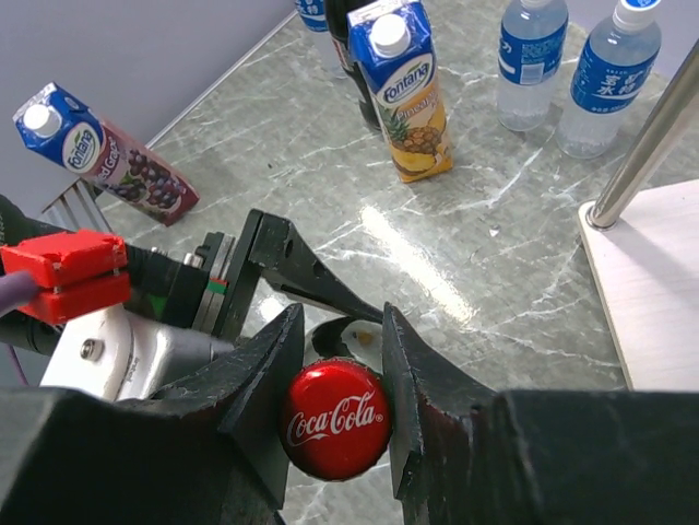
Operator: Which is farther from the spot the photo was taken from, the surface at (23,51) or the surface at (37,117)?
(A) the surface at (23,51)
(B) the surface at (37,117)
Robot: (A)
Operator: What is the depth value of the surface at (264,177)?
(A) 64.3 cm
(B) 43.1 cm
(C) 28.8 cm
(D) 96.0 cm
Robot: (A)
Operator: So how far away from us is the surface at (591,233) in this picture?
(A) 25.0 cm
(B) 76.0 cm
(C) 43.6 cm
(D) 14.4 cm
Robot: (C)
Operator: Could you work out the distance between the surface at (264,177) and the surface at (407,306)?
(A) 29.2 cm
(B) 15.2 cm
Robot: (A)
